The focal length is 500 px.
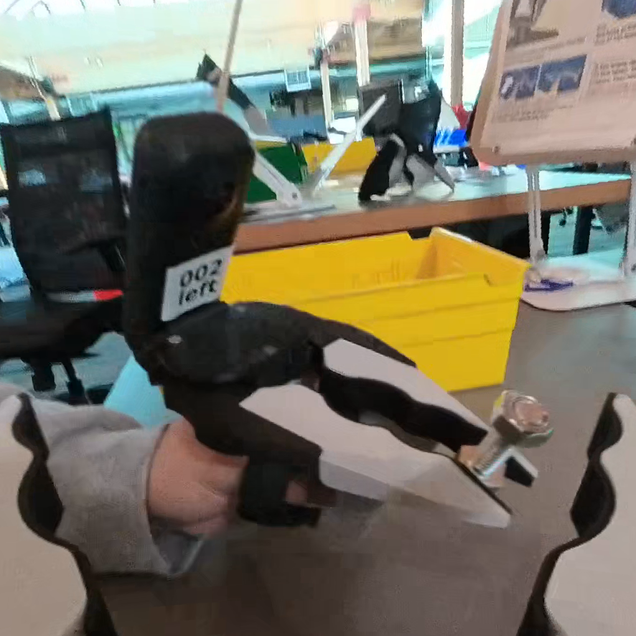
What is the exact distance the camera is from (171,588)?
0.25 m

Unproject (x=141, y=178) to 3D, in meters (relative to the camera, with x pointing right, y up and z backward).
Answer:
(-0.063, 0.045, -0.191)

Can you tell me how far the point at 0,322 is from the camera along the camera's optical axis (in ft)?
5.29

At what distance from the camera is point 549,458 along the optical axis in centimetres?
32.1

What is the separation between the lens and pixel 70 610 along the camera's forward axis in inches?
2.44

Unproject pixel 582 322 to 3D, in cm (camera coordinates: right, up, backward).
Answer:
(28.5, -1.5, -55.3)

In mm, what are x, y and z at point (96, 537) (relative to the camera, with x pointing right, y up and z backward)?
(-121, -123, -253)

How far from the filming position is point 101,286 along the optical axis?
66.93 inches

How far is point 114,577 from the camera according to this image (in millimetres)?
265

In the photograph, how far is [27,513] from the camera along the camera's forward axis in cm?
8.1

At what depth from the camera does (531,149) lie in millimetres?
677

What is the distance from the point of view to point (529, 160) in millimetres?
683
